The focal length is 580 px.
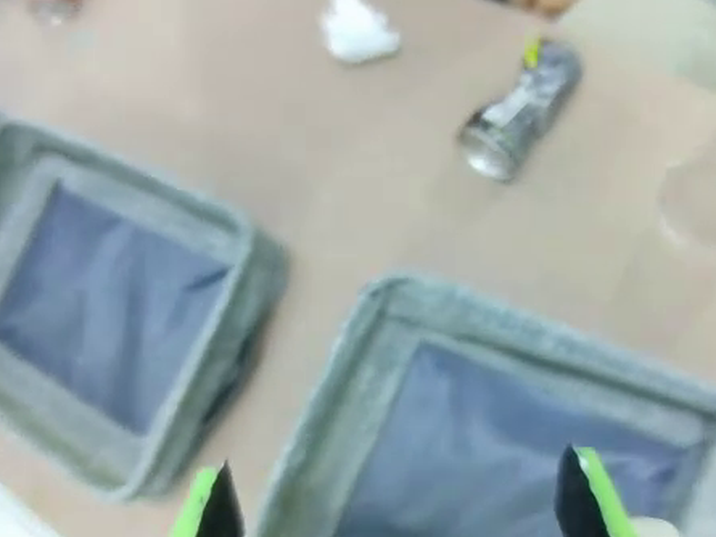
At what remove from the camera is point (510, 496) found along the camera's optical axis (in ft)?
1.219

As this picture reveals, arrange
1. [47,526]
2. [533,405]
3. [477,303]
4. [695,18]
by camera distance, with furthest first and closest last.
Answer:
1. [695,18]
2. [47,526]
3. [533,405]
4. [477,303]

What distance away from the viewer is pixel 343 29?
47.7 centimetres

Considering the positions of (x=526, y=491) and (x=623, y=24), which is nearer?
(x=526, y=491)

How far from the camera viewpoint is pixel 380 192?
0.457 meters

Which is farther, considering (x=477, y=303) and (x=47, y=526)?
(x=47, y=526)

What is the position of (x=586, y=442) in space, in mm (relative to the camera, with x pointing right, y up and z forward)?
(158, -119, 373)

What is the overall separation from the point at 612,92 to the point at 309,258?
289mm

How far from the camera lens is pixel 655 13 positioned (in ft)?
4.764

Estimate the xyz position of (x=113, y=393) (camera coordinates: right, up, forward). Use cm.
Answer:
(-19.9, -9.8, 44.3)

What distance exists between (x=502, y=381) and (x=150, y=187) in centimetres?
30.8

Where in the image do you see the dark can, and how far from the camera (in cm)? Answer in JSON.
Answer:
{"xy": [520, 110], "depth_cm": 41.3}

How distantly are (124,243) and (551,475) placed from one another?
383 mm

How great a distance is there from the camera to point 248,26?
523 millimetres

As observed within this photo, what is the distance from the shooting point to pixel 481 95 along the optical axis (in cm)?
46.9

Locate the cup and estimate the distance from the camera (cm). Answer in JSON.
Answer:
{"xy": [713, 185], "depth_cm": 41.8}

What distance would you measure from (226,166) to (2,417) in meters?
0.272

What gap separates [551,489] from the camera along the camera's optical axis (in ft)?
1.208

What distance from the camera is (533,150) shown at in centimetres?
44.9
